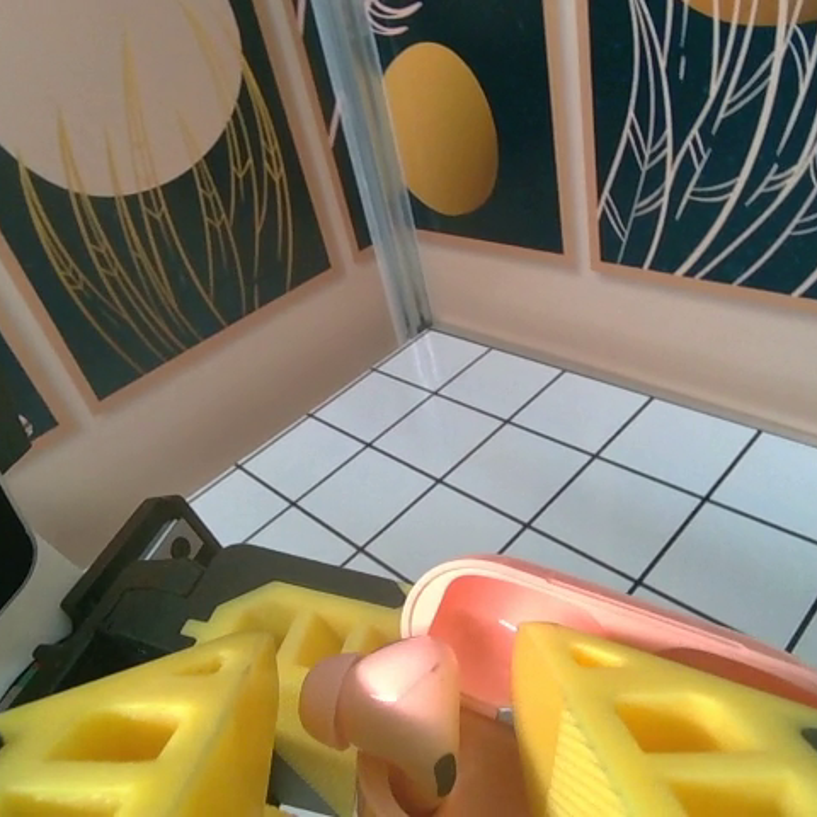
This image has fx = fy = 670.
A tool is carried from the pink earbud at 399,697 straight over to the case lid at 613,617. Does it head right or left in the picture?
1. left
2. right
2
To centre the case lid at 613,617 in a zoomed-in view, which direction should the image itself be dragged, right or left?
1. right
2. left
2
